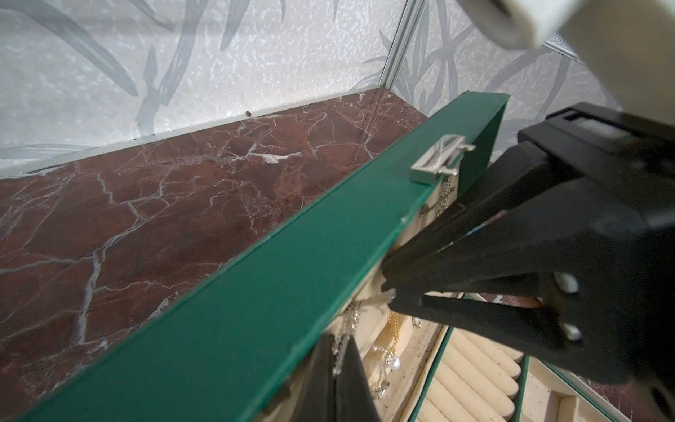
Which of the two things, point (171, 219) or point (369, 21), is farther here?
point (369, 21)

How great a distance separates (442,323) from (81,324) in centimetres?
27.8

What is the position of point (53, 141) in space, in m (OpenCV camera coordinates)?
(-0.355, -0.082, 0.297)

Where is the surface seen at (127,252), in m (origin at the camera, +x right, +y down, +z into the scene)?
(-0.212, 0.039, 0.241)

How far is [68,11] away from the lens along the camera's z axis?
248mm

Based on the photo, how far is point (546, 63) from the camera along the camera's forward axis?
0.491 meters

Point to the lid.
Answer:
[252, 295]

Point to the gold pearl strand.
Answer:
(394,361)

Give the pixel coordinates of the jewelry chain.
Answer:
[344, 332]

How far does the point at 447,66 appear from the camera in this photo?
612 mm

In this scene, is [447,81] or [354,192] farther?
[447,81]

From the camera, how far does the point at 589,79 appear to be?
1.503 feet

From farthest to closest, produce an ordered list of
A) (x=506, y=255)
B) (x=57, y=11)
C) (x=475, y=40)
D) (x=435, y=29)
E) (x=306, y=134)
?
(x=435, y=29), (x=475, y=40), (x=306, y=134), (x=57, y=11), (x=506, y=255)

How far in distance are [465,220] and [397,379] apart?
14.2 centimetres

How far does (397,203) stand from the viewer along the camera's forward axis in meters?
0.073

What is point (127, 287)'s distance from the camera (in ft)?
0.732

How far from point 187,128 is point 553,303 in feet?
1.560

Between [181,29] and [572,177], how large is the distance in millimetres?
435

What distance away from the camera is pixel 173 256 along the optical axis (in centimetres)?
25.1

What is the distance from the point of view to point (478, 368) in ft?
0.678
